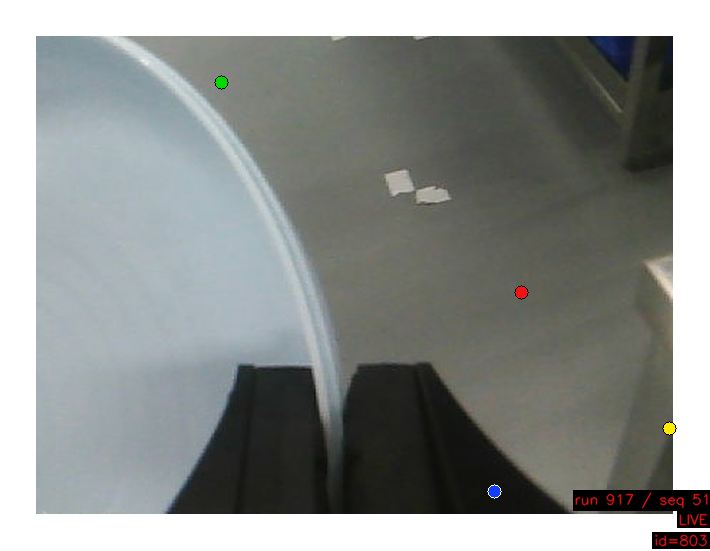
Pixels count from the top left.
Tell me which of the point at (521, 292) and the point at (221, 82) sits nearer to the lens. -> The point at (521, 292)
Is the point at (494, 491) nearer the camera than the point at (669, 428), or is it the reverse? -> The point at (494, 491)
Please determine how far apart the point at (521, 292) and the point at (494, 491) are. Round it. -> Approximately 126 cm
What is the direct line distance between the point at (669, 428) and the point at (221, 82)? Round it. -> Approximately 156 cm
